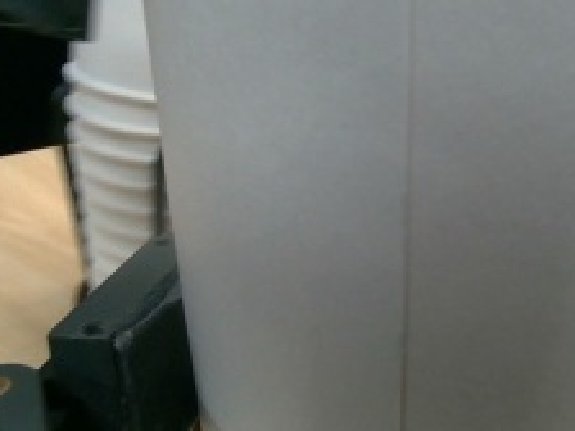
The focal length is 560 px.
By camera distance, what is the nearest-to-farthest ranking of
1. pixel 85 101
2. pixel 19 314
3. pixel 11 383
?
pixel 11 383 → pixel 85 101 → pixel 19 314

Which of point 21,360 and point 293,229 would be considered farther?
point 21,360

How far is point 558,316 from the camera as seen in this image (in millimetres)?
46

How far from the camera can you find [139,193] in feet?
0.871

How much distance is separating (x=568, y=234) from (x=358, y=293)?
0.061ft

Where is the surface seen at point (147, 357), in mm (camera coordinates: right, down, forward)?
(-16, 17, 71)

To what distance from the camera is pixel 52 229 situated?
1.360 feet

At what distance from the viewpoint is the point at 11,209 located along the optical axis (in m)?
0.436

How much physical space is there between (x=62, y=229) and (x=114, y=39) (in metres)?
0.209

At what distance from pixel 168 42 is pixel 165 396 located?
0.045 meters

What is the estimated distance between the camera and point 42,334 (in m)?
0.320

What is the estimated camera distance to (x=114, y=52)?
0.799 ft

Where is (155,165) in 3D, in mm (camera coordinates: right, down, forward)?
(-56, -22, 258)

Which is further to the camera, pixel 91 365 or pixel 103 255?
pixel 103 255

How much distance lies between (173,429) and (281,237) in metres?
0.041

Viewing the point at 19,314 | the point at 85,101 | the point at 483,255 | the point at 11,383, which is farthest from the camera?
the point at 19,314

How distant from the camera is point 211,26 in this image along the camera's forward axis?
0.159 ft

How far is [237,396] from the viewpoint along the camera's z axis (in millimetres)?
63

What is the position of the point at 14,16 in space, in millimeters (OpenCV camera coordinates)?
(-66, -49, 152)

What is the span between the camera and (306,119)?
0.046m

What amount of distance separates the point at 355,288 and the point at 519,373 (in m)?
0.017

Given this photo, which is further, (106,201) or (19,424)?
(106,201)
